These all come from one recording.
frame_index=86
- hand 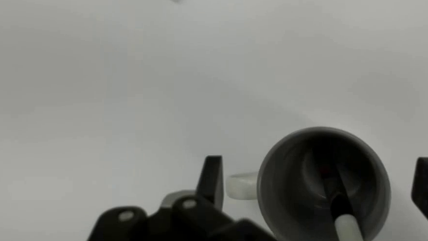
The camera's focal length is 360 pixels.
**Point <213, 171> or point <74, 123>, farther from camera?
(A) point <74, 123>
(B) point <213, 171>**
A

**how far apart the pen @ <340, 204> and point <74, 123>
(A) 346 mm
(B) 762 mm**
A

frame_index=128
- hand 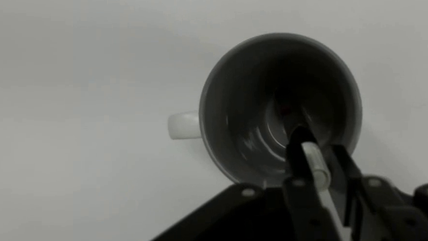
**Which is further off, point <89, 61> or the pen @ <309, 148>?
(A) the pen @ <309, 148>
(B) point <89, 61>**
B

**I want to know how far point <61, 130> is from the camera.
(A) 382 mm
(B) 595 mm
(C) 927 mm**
A

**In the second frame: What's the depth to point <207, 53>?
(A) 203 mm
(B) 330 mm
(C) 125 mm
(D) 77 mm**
B

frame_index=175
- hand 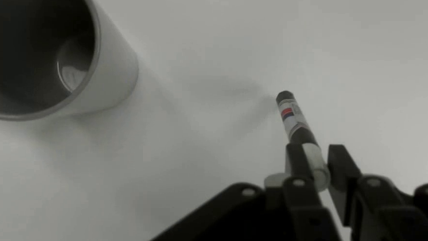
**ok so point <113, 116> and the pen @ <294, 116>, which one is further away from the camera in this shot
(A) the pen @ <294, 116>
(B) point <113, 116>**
B

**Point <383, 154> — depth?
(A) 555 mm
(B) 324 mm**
B

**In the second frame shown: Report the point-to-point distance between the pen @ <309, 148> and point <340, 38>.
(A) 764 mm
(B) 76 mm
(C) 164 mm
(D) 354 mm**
C

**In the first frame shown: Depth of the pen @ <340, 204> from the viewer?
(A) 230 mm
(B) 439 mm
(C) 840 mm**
A

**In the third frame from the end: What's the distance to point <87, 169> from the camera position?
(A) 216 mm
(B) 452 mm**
B

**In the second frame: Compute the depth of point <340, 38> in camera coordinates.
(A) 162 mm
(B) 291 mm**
B

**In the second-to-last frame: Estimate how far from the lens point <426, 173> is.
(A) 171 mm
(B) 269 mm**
B

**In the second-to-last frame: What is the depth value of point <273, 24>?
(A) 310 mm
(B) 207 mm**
A

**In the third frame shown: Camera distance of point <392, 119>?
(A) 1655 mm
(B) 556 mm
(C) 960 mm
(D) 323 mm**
D

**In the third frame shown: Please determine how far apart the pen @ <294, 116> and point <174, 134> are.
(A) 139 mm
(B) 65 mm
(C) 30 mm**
A

